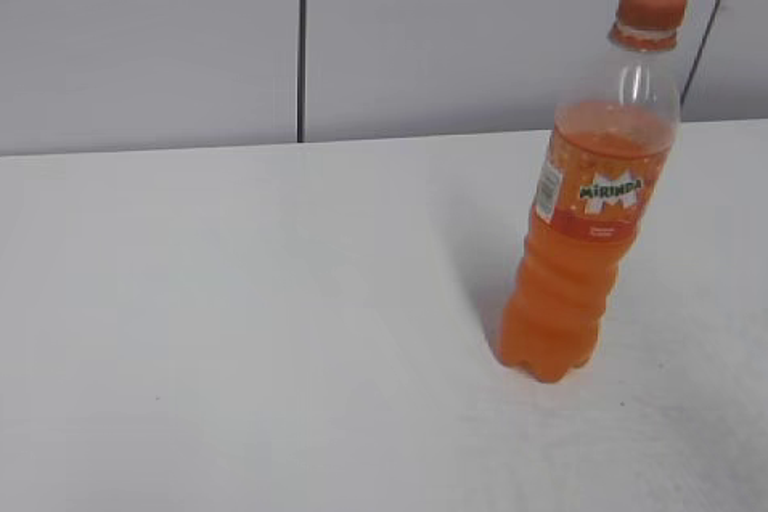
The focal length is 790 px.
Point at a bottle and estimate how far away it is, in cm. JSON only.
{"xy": [616, 124], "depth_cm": 40.1}
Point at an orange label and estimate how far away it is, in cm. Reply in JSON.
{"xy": [590, 193], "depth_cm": 42.0}
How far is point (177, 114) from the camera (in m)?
0.728
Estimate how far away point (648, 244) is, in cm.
61.3
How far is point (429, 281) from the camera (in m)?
0.582
